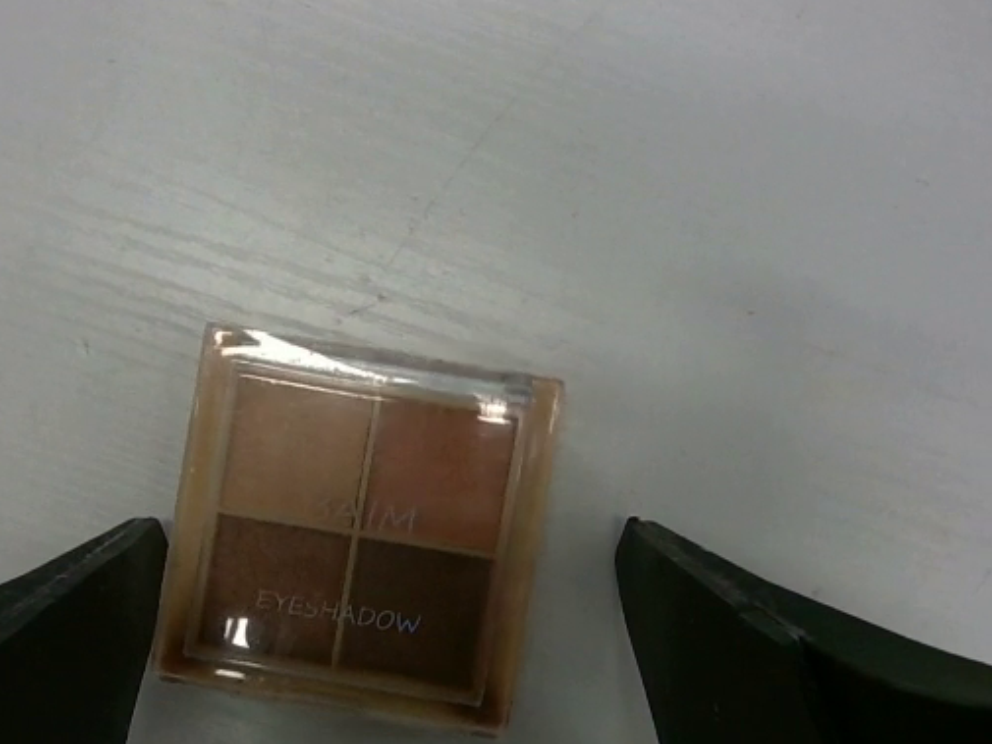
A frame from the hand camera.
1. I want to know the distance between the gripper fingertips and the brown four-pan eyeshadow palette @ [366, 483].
1.3 centimeters
